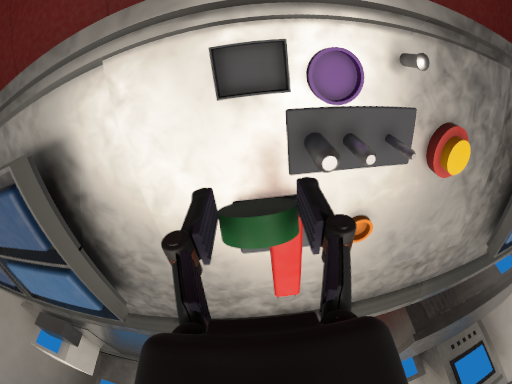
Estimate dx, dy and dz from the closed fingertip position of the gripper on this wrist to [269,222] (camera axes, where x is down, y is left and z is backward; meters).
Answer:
(0.007, -0.007, 0.006)

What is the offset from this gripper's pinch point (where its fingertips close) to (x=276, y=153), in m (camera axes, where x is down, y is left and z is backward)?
(-0.081, -0.037, -0.268)

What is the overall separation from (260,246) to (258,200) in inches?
2.06

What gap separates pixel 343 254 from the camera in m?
0.084

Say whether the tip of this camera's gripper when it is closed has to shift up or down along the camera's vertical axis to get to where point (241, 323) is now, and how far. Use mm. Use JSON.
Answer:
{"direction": "down", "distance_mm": 27}

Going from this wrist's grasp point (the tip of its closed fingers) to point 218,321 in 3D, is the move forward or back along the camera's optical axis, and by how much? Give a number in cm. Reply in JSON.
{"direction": "back", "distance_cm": 7.9}

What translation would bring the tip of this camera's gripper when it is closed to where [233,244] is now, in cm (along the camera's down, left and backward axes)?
(2.2, 1.5, -0.1)

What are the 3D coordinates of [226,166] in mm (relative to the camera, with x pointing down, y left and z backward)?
(-48, 55, -415)

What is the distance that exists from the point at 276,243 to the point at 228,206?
0.052 metres

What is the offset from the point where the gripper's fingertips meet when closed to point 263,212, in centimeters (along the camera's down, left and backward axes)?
(0.2, -0.4, 0.0)

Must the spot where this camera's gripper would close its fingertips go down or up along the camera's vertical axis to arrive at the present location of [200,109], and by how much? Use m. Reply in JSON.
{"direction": "up", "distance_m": 0.151}

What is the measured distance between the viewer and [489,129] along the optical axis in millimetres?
361

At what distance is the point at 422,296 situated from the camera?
2.452 feet

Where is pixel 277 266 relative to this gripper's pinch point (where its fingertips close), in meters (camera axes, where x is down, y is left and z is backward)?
(0.095, -0.030, -0.168)

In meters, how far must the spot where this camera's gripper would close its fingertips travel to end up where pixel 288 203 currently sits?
0.028

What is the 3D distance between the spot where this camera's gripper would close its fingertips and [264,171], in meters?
0.292

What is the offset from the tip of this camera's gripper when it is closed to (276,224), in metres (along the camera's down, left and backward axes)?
(0.008, -0.012, 0.005)

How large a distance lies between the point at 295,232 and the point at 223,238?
0.156 feet

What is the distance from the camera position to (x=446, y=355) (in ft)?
5.090

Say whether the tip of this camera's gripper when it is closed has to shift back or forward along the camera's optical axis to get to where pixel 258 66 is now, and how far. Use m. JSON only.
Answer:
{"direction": "forward", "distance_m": 0.183}
